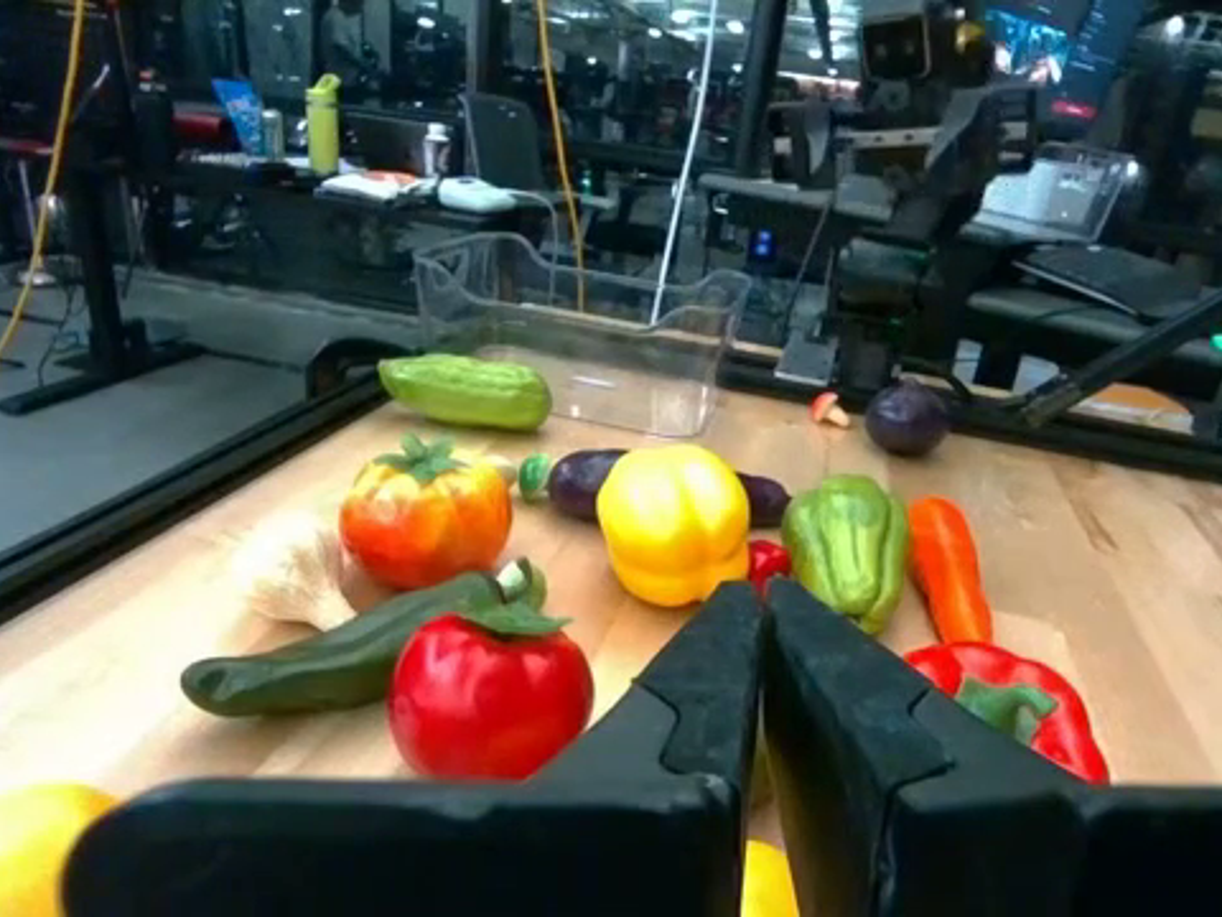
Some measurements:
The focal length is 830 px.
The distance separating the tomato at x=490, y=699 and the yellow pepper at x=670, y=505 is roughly 15.3 cm.
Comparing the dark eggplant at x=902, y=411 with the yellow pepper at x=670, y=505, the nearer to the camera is the yellow pepper.
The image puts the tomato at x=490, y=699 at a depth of 27.8 cm.
